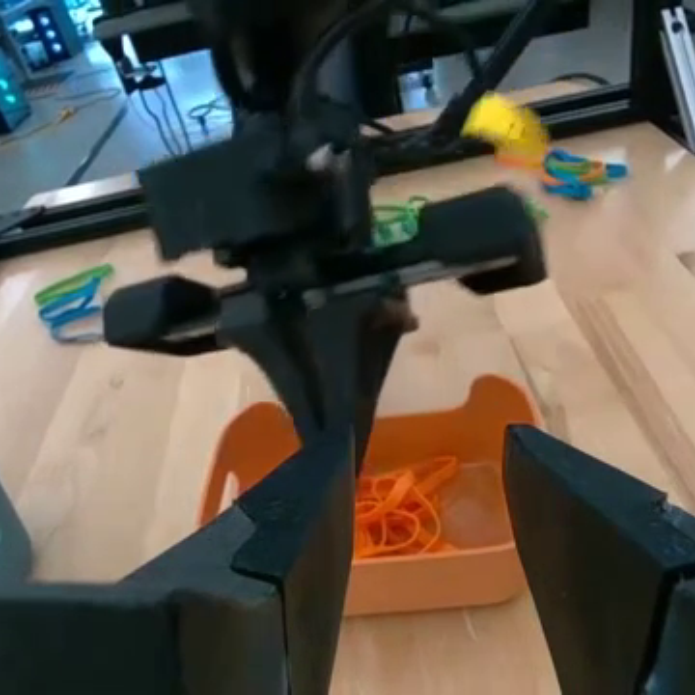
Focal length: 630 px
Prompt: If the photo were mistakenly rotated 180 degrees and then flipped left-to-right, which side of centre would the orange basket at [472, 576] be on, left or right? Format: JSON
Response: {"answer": "right"}

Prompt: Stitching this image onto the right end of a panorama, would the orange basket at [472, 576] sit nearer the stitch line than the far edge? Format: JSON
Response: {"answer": "no"}

